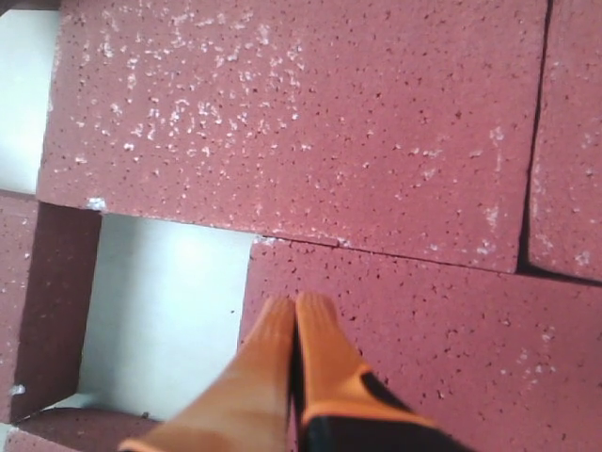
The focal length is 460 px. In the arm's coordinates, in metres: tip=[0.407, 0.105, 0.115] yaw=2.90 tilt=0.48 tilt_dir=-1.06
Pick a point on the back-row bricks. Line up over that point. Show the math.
Back-row bricks: pixel (320, 179)
Going straight down, the gripper lands at: (358, 281)
Error right in the image ≈ -0.019 m
Error up in the image ≈ 0.043 m
Image right, in the arm's axes = (cos(yaw), sin(yaw)) = (cos(2.90), sin(2.90)) = (-0.971, 0.239)
Image up, in the arm's axes = (-sin(yaw), cos(yaw)) = (-0.239, -0.971)
Move = error right · image right + error up · image up = -0.019 · (-0.971, 0.239) + 0.043 · (-0.239, -0.971) = (0.008, -0.046) m
Goal = tip + move = (0.407, 0.105) + (0.008, -0.046) = (0.415, 0.059) m
Length of the move = √(0.008² + (-0.046)²) = 0.047 m
Already lined up (within 0.02 m)? 0.047 ≥ 0.02, so no
